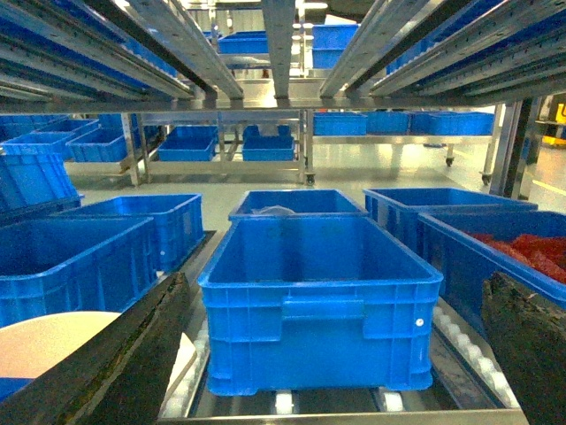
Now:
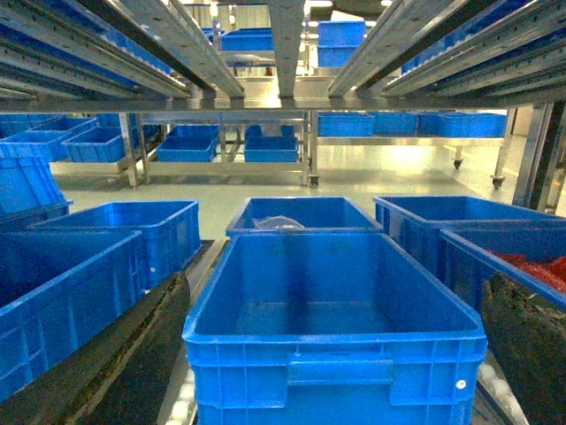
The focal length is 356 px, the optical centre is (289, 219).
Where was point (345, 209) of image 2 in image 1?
[337, 199]
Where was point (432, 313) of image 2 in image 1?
[402, 275]
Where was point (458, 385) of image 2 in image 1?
[417, 323]
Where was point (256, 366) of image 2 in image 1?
[257, 306]
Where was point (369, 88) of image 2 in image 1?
[357, 89]
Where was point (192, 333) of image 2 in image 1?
[206, 282]
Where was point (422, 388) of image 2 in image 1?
[388, 325]
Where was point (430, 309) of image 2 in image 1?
[401, 272]
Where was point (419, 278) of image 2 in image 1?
[394, 248]
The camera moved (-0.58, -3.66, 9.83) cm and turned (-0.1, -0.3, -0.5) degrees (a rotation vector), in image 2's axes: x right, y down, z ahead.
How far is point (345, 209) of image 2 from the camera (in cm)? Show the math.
Same point in image 1: (337, 199)
Lens distortion: small
Without the rotation = (337, 199) rotated by (0.1, 0.3, 0.5) degrees = (339, 199)
Shift in y = 199 − 209 = -10 px
Pixels from centre = 199 − 219 = -20 px
Depth = (focal length × move down − pixels from centre × move ahead) / shift = (356 × (-3.66) − (-20) × 9.83) / (-10) = (-1302.96 − (-196.6)) / (-10) = -1106.36 / (-10) = 110.6 cm
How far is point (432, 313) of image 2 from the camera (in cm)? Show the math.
Same point in image 1: (402, 275)
Lens distortion: small
Without the rotation = (402, 275) rotated by (0.1, 0.3, 0.5) degrees = (404, 275)
Shift in y = 275 − 313 = -38 px
Pixels from centre = 275 − 219 = 56 px
Depth = (focal length × move down − pixels from centre × move ahead) / shift = (356 × (-3.66) − 56 × 9.83) / (-38) = (-1302.96 − 550.48) / (-38) = -1853.44 / (-38) = 48.8 cm
